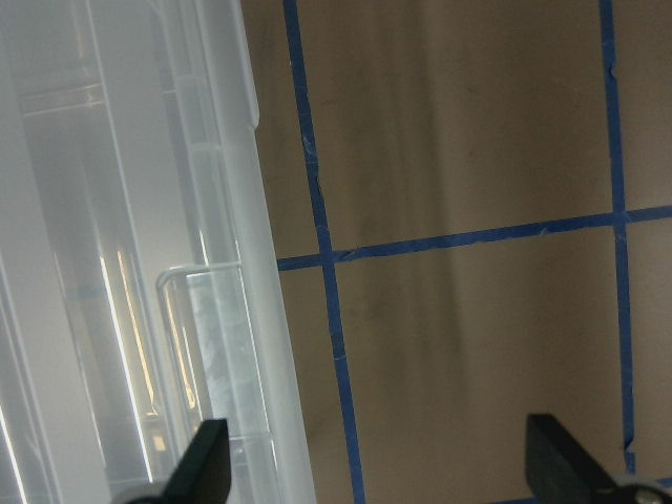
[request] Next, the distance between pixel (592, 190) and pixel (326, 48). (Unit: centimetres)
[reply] Roughly 23.7 cm.
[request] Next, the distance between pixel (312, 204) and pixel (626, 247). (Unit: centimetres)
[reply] Roughly 25.6 cm.
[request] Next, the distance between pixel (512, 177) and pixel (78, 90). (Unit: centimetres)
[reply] Roughly 32.9 cm.
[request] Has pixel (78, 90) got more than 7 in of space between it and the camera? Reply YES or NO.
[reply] YES
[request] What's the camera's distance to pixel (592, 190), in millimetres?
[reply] It's about 388 mm away.
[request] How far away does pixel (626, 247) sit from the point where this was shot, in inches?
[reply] It's 15.5 in away.
